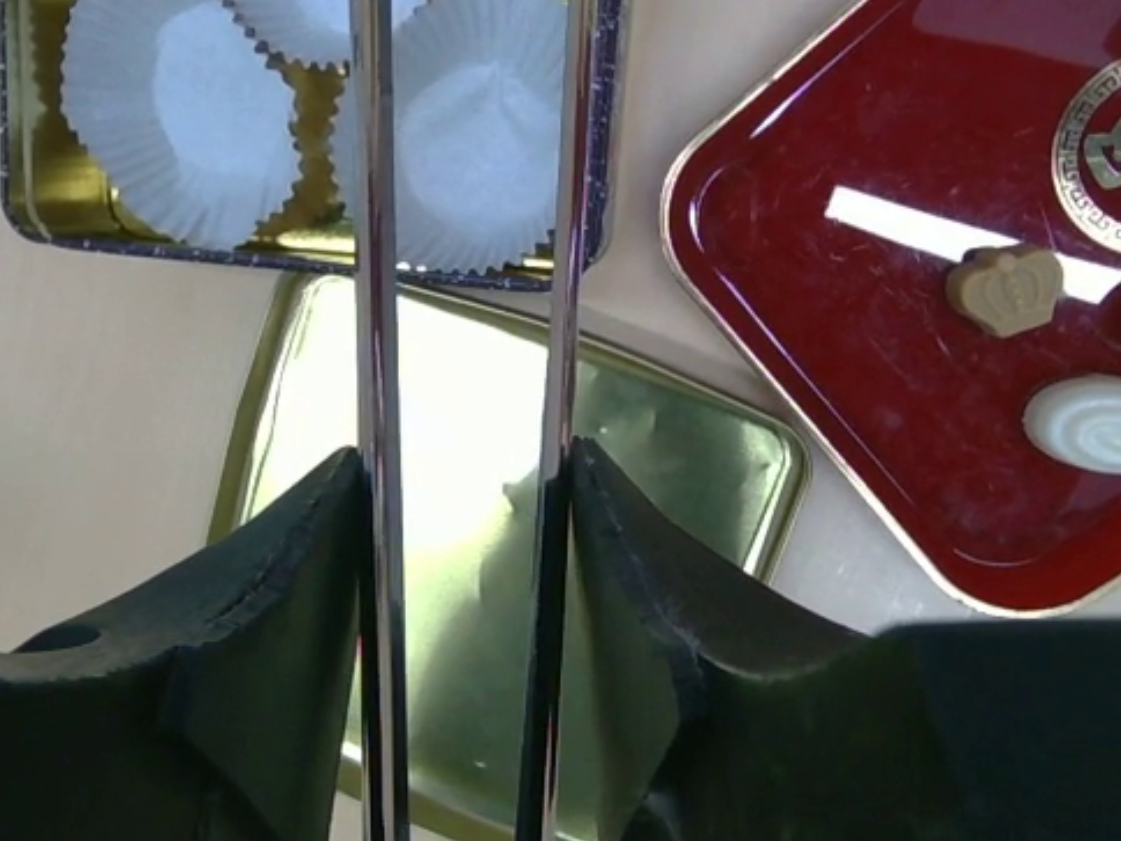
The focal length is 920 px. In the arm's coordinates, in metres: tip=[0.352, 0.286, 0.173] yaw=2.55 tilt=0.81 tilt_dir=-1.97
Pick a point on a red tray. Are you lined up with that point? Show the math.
Red tray: at (867, 249)
Spot straight below the gripper: (572, 371)
Gap right in the picture: about 0.086 m
Gap up in the picture: about 0.036 m
Picture right, in the arm's axes = (cos(yaw), sin(yaw)) = (cos(2.55), sin(2.55)) = (-0.830, 0.558)
Picture up, in the arm's axes = (-sin(yaw), cos(yaw)) = (-0.558, -0.830)
Move = gap right * picture right + gap up * picture up = 0.086 * (-0.830, 0.558) + 0.036 * (-0.558, -0.830) = (-0.091, 0.018) m
Target = tip + move = (0.352, 0.286) + (-0.091, 0.018) = (0.261, 0.304) m
Distance to move = sqrt((-0.091)^2 + 0.018^2) = 0.093 m
Lined up (within 0.02 m)? 0.093 >= 0.02, so no
